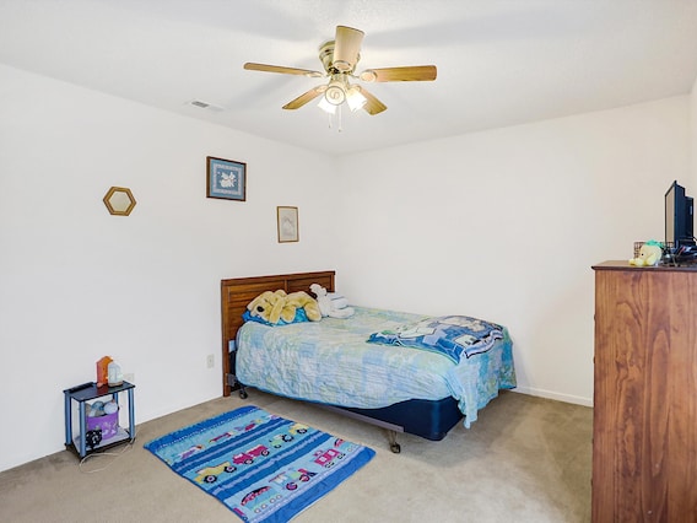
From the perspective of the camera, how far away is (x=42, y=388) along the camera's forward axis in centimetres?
258

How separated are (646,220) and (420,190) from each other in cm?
196

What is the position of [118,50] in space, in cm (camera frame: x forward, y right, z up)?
(225, -129, 118)

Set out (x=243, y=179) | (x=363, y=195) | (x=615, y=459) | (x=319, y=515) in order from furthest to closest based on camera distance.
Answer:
(x=363, y=195), (x=243, y=179), (x=319, y=515), (x=615, y=459)

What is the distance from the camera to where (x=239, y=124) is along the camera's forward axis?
11.8 ft

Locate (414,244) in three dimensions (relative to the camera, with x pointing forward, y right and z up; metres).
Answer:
(4.28, 0.70, 0.18)

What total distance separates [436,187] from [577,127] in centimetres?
132

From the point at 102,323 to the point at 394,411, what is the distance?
7.07 ft

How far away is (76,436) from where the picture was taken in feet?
8.84

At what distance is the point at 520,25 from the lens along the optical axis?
199 centimetres

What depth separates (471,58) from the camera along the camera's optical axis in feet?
7.64

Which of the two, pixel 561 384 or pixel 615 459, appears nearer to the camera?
pixel 615 459

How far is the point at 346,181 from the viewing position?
4.84 m

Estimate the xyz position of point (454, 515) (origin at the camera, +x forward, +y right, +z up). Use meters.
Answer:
(1.99, 0.53, -1.26)

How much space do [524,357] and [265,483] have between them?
2490mm

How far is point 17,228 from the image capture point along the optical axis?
2.49 metres

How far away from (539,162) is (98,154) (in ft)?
11.6

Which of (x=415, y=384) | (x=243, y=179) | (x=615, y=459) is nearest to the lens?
(x=615, y=459)

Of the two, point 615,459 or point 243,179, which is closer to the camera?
point 615,459

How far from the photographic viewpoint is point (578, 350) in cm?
335

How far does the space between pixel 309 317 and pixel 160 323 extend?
129 centimetres

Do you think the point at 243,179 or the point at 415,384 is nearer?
the point at 415,384

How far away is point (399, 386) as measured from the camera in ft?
8.47
